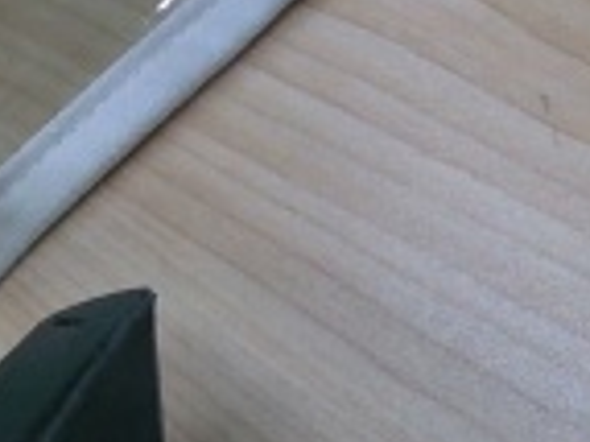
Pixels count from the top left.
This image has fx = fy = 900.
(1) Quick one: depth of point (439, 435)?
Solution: 10.7cm.
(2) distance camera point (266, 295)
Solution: 11.9cm.
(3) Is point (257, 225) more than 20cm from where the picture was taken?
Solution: No.
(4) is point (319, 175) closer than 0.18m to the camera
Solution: Yes.
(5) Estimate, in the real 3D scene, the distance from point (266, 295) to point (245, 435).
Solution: 1.9cm.
